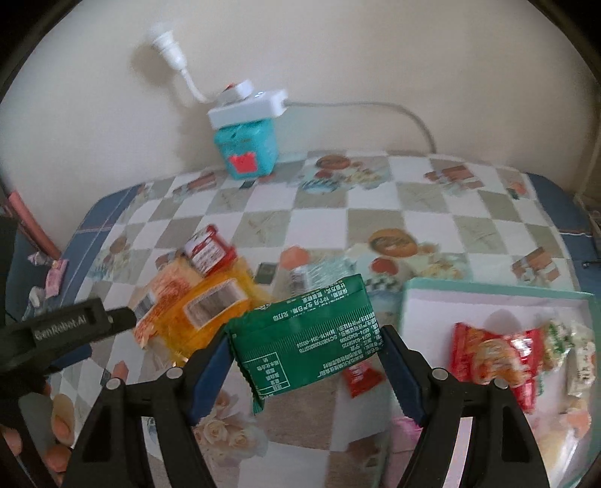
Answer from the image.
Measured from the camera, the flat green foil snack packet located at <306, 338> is 10 cm away.
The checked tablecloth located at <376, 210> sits 26 cm from the camera.
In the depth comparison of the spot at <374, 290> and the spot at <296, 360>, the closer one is the spot at <296, 360>.
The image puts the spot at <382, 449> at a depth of 12 cm.
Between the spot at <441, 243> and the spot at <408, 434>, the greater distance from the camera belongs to the spot at <441, 243>.
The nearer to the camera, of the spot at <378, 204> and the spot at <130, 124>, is the spot at <378, 204>.
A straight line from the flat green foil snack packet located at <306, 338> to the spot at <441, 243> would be 19 cm long.
